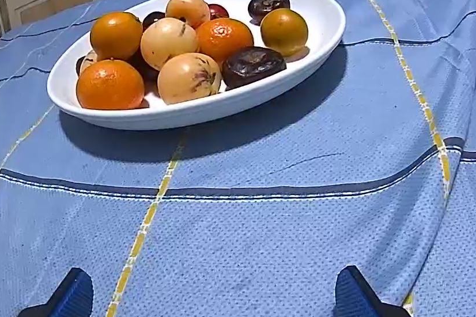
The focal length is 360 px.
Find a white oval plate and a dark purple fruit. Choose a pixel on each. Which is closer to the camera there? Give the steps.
White oval plate: pixel (323, 14), depth ≈ 27.7 cm
Dark purple fruit: pixel (246, 66), depth ≈ 22.0 cm
Comparison: 22.0 < 27.7
Closer to the camera: dark purple fruit
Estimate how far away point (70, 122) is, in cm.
28.0
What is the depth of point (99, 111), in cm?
20.7
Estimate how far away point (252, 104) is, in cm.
20.8
